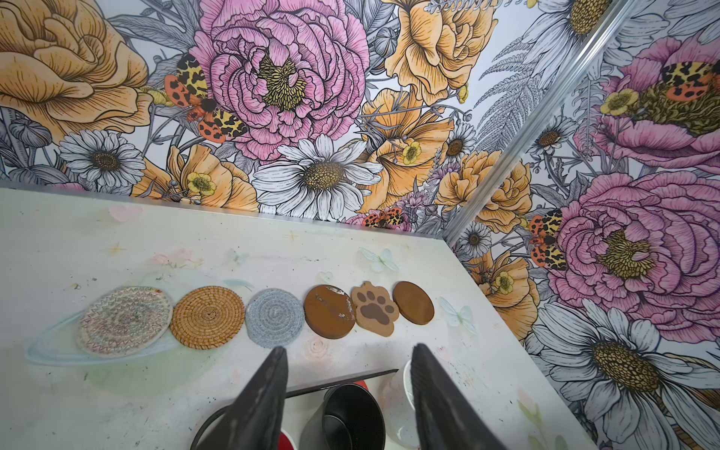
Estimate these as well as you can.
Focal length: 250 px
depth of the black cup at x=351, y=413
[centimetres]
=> About 34.9cm from the camera.
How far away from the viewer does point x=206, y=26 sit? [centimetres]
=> It's roughly 43.3cm from the lens.
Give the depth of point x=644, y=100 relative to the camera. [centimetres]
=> I'd estimate 57.0cm.
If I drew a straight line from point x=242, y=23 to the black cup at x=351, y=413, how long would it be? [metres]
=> Around 0.611m, point to point.
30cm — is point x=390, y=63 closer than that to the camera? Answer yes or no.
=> No.
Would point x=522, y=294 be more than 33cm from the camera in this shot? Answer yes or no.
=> Yes.
